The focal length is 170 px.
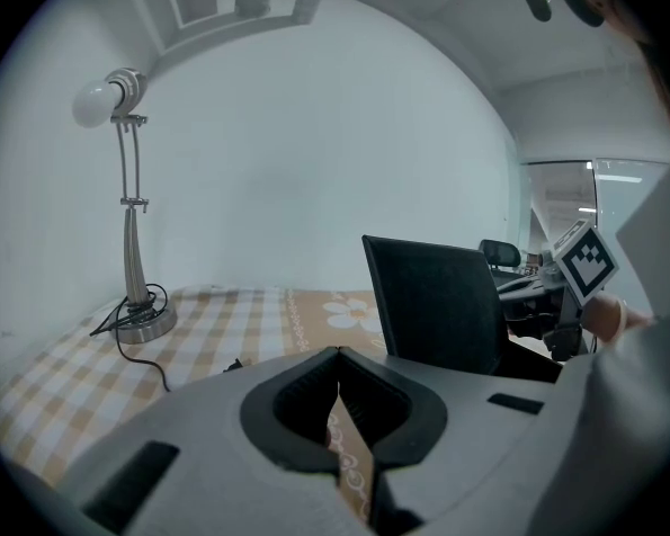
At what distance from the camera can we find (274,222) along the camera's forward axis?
46.6 cm

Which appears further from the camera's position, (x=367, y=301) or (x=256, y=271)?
(x=367, y=301)

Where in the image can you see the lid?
[439,304]

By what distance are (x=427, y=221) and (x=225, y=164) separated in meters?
0.784

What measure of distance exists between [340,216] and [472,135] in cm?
112.4

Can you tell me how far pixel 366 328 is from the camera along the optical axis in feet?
1.185

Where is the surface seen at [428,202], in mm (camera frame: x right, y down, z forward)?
(416, -293, 670)

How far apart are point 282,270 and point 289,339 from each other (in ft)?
0.830

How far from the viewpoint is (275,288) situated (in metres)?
0.495

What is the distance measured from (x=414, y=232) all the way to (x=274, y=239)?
555 mm

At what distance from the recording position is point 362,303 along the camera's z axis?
495 mm

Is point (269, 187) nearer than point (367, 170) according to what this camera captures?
Yes

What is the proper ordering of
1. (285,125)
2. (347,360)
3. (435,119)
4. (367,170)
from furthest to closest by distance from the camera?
(435,119)
(367,170)
(285,125)
(347,360)

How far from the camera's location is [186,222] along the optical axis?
373 mm

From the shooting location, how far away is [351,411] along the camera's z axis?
0.291ft

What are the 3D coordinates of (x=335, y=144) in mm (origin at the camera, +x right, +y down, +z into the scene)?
(0, -400, 476)

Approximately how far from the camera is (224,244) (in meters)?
0.428

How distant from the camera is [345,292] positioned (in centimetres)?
57.5
